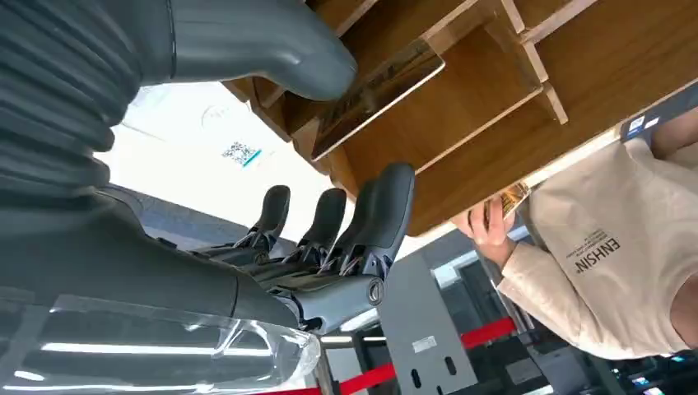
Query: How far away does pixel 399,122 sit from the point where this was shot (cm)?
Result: The depth is 19.3 centimeters.
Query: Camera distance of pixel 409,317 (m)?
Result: I'd say 1.063 meters.
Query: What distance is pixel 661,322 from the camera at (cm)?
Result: The depth is 61.4 centimeters.
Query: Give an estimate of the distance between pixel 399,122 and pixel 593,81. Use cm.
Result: Best guess: 9.5 centimeters.
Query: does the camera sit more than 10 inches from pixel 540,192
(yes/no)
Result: Yes.
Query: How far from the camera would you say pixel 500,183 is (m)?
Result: About 0.181 meters from the camera.
